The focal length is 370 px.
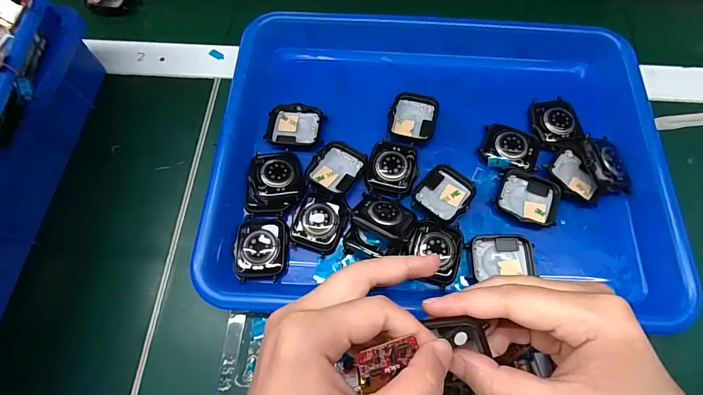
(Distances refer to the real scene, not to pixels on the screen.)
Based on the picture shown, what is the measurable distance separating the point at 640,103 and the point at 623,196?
3.06 inches

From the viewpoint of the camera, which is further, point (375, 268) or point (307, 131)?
point (307, 131)

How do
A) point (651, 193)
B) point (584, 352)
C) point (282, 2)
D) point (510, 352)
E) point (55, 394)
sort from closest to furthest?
point (584, 352) → point (510, 352) → point (651, 193) → point (55, 394) → point (282, 2)

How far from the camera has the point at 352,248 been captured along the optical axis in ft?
0.830

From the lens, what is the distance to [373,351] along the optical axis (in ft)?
0.557

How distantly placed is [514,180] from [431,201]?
6.7 centimetres

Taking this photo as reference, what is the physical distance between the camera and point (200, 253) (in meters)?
0.250

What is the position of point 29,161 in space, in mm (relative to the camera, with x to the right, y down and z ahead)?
(-227, -26, 270)

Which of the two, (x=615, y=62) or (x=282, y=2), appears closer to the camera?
(x=615, y=62)

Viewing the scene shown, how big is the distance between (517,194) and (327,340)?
0.194 m

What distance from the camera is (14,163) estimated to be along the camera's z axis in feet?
0.837

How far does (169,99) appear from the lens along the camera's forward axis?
498 mm

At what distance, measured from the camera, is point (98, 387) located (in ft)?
1.308

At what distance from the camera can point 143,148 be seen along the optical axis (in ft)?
1.491

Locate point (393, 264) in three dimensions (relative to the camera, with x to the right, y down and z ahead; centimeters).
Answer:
(2.3, 3.6, 19.9)

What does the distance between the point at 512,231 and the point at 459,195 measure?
1.83 inches

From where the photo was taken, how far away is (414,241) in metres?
0.260

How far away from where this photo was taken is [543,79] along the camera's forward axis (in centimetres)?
31.8

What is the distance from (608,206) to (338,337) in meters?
0.238

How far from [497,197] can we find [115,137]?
404 millimetres

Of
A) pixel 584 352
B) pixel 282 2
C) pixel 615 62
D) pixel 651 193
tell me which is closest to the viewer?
pixel 584 352

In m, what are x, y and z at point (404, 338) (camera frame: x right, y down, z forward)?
(0.026, 0.066, 0.173)

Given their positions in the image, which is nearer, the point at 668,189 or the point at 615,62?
the point at 668,189
